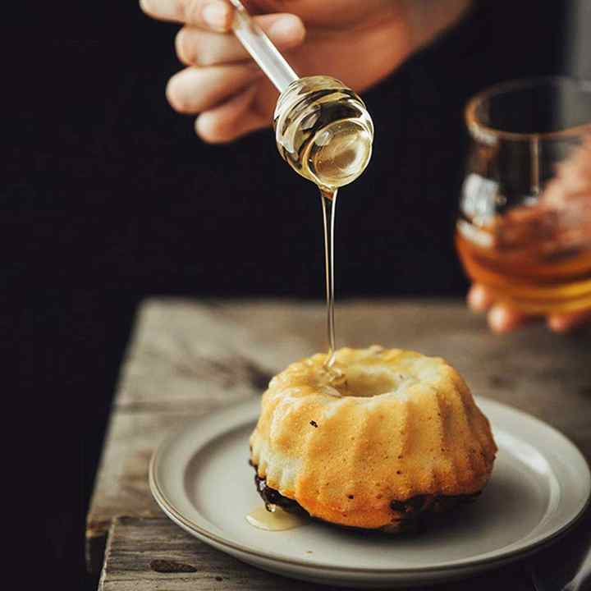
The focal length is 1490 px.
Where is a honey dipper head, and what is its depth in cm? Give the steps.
Pixel: (323, 130)
Edge pixels: (297, 80), (350, 181)
Span in the image = √((350 − 297)² + (181 − 80)²) = 114 px
Actual span ≈ 4.6 cm
Depth = focal length × actual span ÷ span in the image = 1490 × 4.6 ÷ 114 = 60.1 cm
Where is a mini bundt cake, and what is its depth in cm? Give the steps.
Pixel: (371, 439)
Edge pixels: (250, 439), (492, 439)
Span in the image = 492 − 250 = 242 px
Actual span ≈ 9.9 cm
Depth = focal length × actual span ÷ span in the image = 1490 × 9.9 ÷ 242 = 61.0 cm
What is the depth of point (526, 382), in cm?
80.7
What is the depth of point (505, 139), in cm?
76.8
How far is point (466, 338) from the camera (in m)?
0.873
